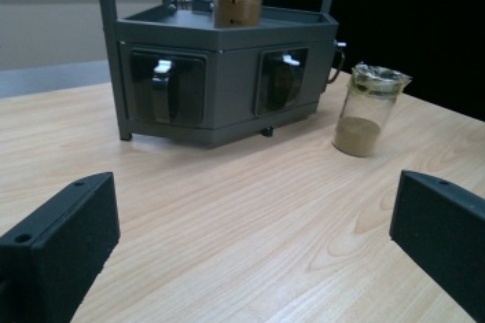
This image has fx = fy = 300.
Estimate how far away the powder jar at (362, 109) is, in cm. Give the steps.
Real span ≈ 7.1 cm
Edges: (343, 104), (388, 117)
Span in pixels = sqrt((388 - 343)^2 + (117 - 104)^2) = 47 px
Distance from the camera = focal length * real span / span in pixels = 300 * 7.1 / 47 = 45.3 cm
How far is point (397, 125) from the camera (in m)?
0.635
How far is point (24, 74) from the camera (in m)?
1.386
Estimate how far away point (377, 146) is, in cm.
54.4
